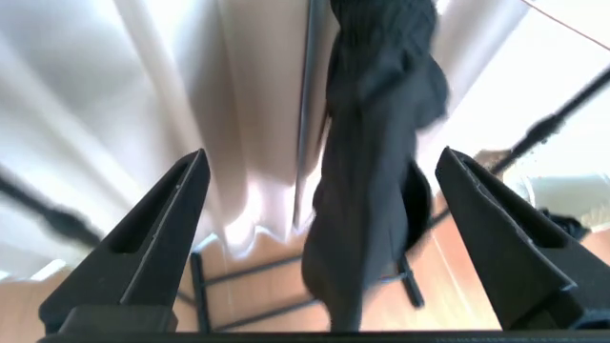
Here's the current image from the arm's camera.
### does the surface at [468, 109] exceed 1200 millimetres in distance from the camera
No

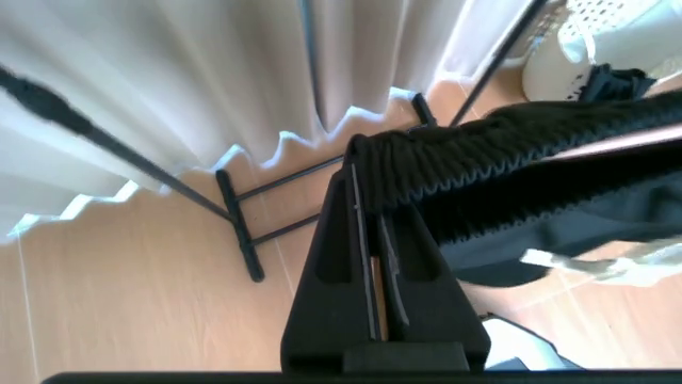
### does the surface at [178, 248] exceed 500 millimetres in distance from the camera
Yes

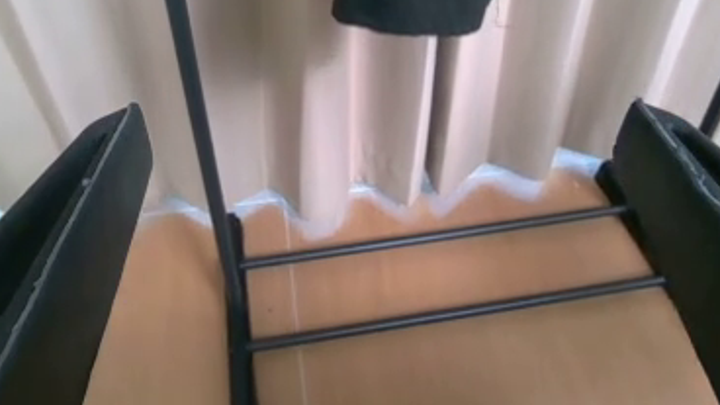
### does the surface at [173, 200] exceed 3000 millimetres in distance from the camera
No

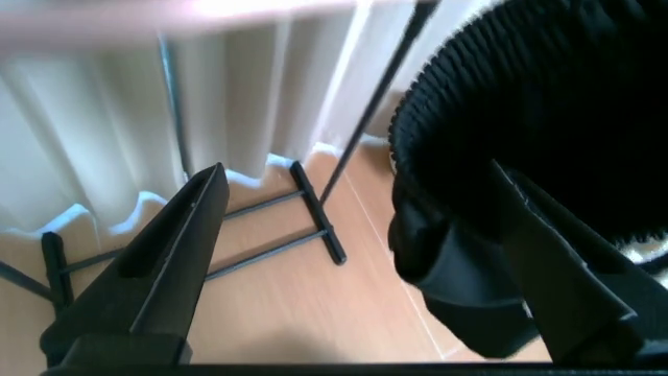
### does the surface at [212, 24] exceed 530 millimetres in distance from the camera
Yes

